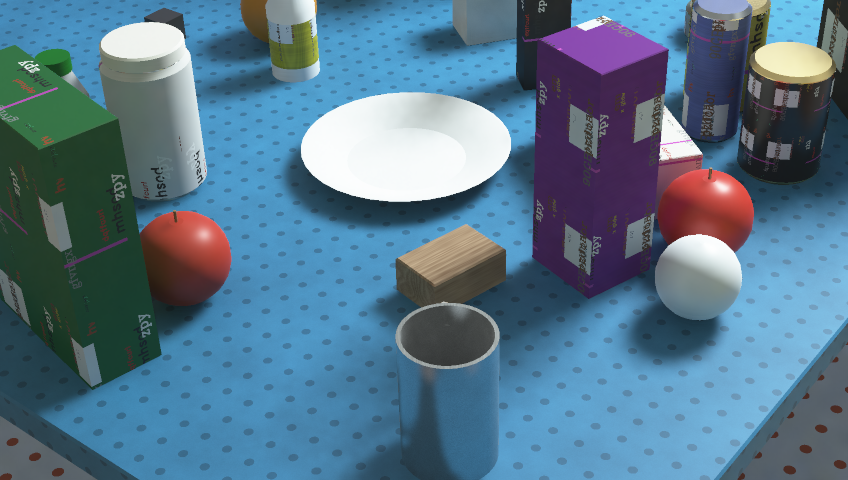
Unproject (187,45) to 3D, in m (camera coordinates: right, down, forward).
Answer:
(-0.260, -0.214, 1.460)

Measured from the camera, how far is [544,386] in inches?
38.83

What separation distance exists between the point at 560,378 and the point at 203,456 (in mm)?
268

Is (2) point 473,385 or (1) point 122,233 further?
(1) point 122,233

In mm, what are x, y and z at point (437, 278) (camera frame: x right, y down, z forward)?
(11, 30, 1043)

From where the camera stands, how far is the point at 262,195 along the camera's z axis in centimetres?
120.9

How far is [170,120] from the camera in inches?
45.56

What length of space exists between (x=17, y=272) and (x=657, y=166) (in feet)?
1.651

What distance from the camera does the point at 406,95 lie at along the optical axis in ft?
4.312

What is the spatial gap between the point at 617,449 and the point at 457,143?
0.425m

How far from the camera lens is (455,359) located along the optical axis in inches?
36.42

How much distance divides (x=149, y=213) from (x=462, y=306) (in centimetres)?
40.6

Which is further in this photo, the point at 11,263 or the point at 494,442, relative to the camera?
the point at 11,263

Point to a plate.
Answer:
[406, 146]

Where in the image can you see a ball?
[698, 277]

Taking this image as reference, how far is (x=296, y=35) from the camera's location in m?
1.353

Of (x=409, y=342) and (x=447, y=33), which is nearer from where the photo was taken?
(x=409, y=342)

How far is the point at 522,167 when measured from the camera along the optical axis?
1.236m

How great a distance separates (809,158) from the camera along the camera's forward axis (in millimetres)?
1184
